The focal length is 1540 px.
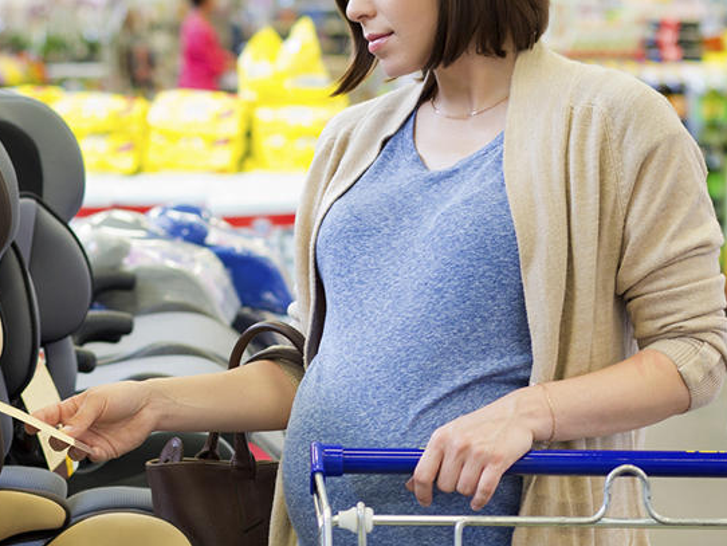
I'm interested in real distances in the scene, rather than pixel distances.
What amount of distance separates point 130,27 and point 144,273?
195 inches

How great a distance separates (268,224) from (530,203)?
331 centimetres

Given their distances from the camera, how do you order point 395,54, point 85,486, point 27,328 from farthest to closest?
1. point 85,486
2. point 27,328
3. point 395,54

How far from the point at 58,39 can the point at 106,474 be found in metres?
4.52

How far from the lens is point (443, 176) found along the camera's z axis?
1.66 m

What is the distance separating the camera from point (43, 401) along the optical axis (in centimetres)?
227

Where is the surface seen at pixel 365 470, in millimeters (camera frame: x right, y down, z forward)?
(2, 183, 1425)

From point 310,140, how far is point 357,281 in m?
3.94

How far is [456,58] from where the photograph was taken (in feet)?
5.44

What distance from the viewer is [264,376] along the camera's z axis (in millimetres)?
1880

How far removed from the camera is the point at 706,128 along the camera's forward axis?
837 cm

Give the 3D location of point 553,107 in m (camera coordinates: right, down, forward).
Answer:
(0.20, -0.17, 1.61)

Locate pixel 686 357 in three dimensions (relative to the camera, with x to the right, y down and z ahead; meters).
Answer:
(0.33, 0.09, 1.57)

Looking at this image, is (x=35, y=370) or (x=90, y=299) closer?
(x=35, y=370)

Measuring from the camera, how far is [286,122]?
5.57 metres

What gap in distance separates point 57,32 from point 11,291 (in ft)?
16.1

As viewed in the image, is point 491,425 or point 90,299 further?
point 90,299

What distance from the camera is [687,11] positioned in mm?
8958

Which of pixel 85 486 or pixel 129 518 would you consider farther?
pixel 85 486

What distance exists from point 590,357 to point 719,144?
7.04 metres

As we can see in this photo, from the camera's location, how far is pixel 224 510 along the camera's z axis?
5.90 feet

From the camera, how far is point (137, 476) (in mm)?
2547

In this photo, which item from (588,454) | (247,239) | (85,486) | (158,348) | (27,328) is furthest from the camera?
(247,239)
